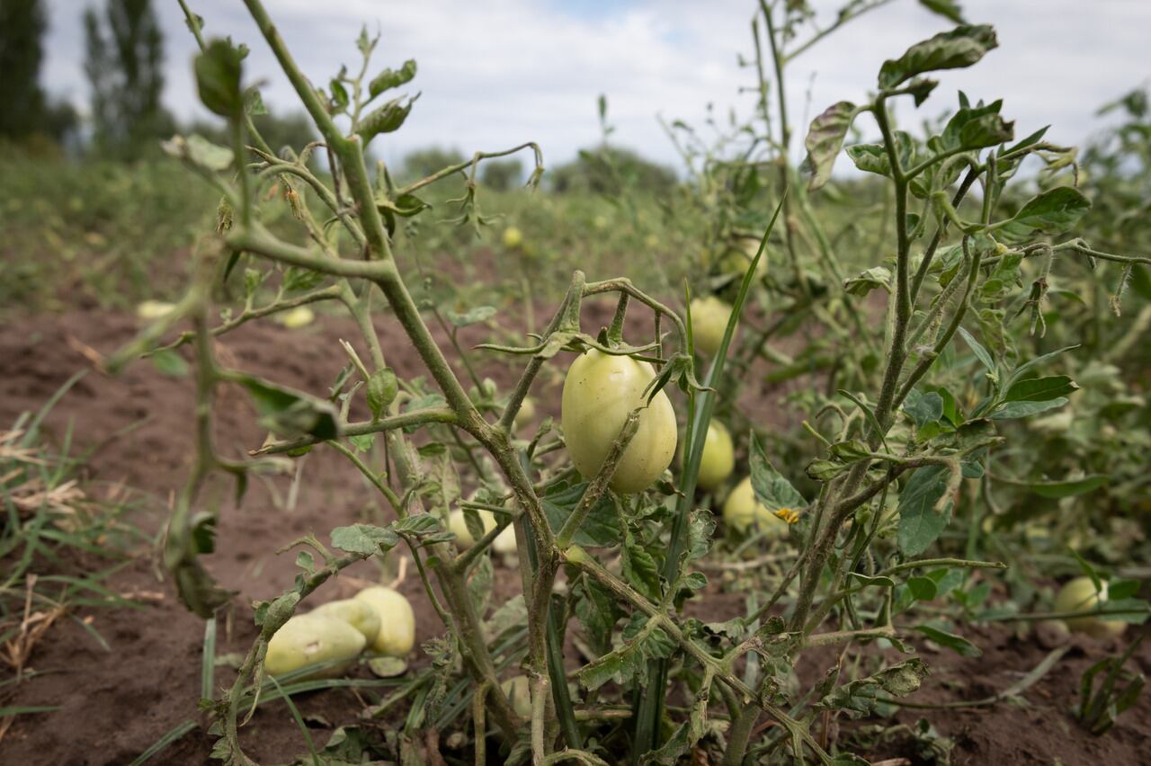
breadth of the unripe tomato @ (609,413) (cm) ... 5
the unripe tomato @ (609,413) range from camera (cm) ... 50
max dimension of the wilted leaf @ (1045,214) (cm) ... 4
